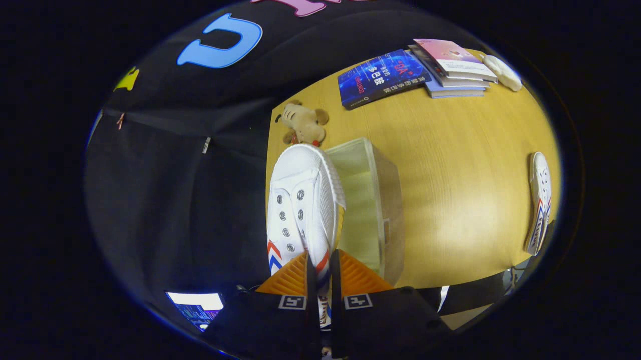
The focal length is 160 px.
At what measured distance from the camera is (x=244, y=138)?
90.9cm

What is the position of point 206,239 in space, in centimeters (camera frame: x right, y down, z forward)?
(-63.8, 32.7, 67.8)

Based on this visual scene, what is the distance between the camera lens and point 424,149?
0.309m

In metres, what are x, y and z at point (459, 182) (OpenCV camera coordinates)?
(0.277, -0.009, 0.253)

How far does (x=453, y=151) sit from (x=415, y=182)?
12.1cm

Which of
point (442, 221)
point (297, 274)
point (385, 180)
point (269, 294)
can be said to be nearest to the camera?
point (269, 294)

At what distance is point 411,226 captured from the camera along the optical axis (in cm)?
31.0

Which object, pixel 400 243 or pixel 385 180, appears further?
pixel 400 243

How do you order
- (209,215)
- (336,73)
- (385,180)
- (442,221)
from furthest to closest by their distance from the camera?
(209,215), (336,73), (442,221), (385,180)

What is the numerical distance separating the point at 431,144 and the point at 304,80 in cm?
60.5

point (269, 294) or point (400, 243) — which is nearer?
point (269, 294)

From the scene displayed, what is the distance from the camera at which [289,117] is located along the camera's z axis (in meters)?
0.514

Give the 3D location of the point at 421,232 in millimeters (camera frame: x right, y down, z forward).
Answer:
(206, 112, 292)

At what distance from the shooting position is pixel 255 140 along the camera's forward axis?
947 millimetres

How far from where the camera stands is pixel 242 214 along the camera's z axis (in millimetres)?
852

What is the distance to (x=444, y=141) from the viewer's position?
27.7 centimetres

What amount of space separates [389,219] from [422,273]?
0.717 ft

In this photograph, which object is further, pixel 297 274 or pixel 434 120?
pixel 434 120

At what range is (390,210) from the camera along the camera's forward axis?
0.229 meters

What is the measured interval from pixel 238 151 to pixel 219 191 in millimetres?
294

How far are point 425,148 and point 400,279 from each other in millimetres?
351

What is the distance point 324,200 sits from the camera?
120 millimetres

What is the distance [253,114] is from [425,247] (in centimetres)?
99.3
